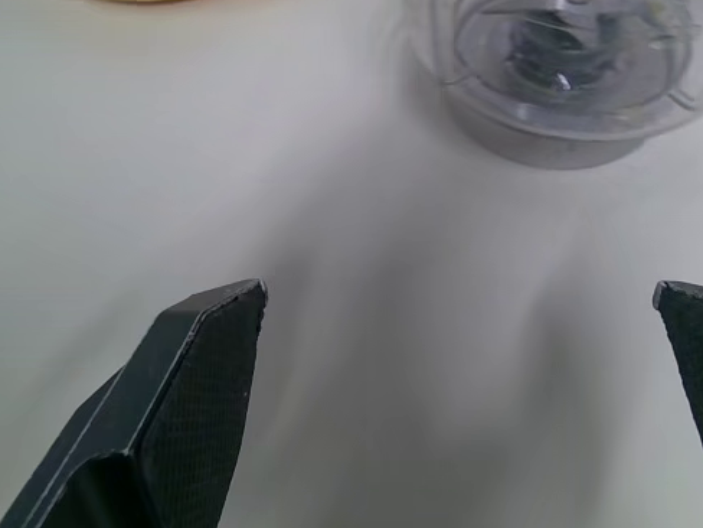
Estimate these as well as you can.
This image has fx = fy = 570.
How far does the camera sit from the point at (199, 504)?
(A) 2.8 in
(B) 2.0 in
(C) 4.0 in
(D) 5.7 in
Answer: A
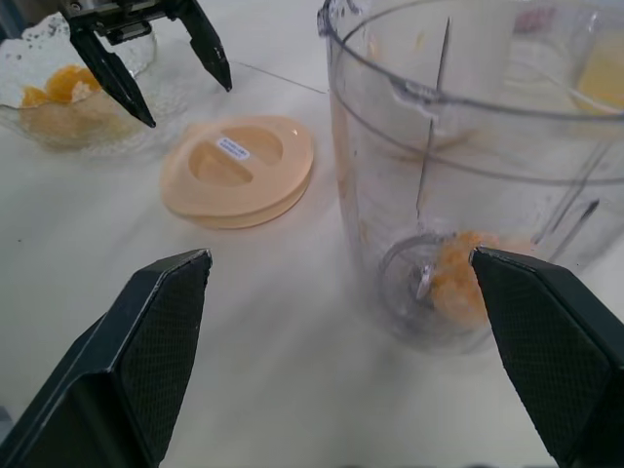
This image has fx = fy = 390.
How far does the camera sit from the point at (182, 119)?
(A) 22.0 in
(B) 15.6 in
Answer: B
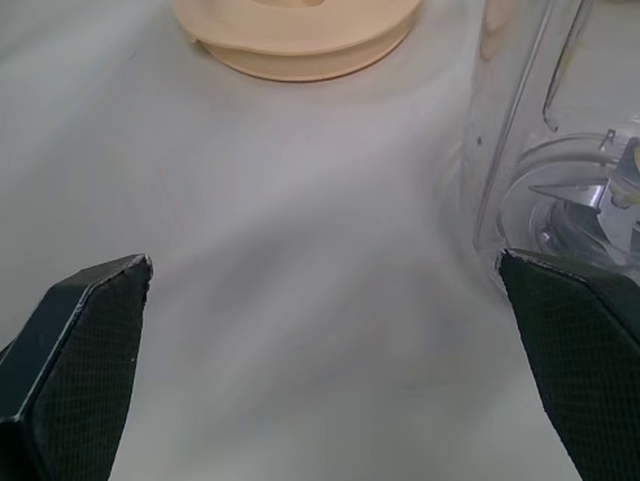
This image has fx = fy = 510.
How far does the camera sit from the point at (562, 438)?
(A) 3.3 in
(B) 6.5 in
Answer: A
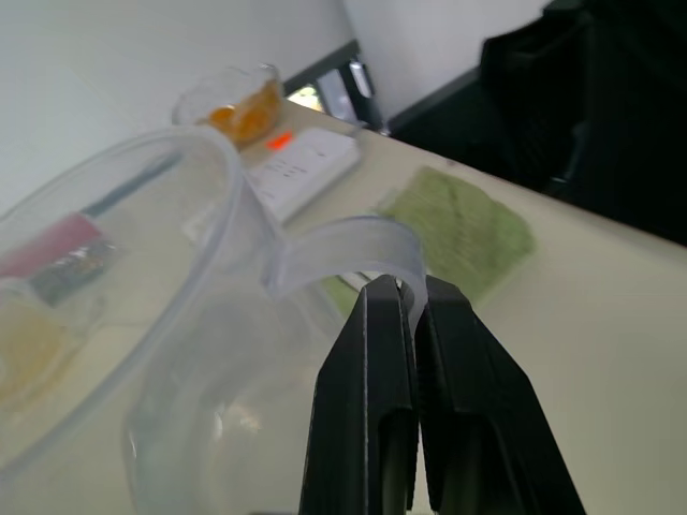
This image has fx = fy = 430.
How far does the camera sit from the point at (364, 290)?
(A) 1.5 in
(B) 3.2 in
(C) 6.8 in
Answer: B
